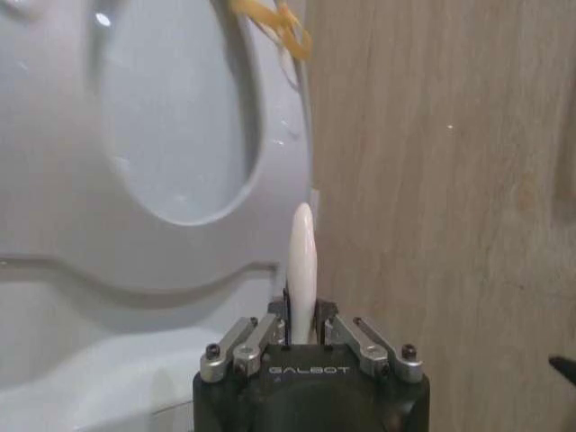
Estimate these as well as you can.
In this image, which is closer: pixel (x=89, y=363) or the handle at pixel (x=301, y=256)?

The handle at pixel (x=301, y=256) is in front.

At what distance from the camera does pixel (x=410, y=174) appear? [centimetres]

That's 63.2 centimetres.

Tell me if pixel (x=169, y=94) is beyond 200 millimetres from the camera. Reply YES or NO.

YES

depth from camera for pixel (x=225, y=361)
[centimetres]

13.4 centimetres, roughly.

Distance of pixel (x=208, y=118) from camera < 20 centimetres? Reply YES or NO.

NO

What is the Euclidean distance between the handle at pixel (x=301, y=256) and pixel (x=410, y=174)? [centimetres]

50.3 centimetres or so.

